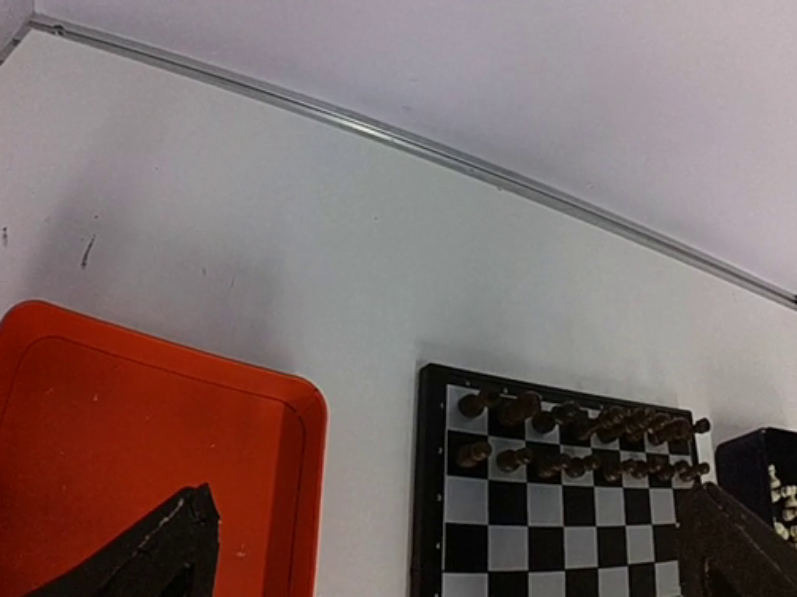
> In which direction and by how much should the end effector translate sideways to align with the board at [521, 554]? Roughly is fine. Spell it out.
five centimetres to the right
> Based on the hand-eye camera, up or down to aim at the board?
down
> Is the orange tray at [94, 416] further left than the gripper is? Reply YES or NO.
YES
